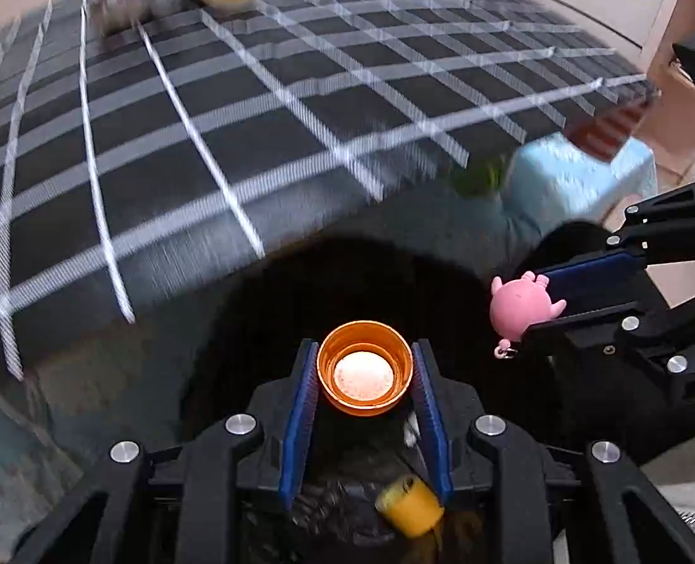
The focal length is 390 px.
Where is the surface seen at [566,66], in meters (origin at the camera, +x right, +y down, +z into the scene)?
(0.180, -0.176, 0.245)

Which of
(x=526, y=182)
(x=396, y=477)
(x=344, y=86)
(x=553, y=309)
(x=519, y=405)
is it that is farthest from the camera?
(x=526, y=182)

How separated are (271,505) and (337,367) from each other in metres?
0.059

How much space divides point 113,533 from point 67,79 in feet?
0.838

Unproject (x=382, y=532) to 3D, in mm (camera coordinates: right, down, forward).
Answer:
(29, 229, 298)

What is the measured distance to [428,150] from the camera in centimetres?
15.7

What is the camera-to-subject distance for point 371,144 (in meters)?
0.154

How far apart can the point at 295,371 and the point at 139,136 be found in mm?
126

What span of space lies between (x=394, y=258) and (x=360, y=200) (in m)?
0.119

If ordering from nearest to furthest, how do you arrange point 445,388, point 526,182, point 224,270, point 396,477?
point 445,388, point 224,270, point 396,477, point 526,182

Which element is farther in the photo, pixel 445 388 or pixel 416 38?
pixel 416 38

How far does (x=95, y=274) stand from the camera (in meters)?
0.110

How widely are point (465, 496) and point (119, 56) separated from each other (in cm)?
28.4

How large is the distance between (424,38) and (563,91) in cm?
10.5

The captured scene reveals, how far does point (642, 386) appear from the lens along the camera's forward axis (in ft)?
0.836

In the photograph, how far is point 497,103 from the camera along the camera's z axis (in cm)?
18.9

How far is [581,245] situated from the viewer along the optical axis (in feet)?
1.239

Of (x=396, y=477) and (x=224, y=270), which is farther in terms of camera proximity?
(x=396, y=477)

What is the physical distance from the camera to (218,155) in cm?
14.3

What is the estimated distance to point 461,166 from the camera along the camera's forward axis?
15.7 centimetres

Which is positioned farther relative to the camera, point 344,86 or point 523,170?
point 523,170

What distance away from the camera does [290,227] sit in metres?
0.128

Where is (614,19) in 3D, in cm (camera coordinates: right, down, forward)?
(112.6, -109.3, 105.5)
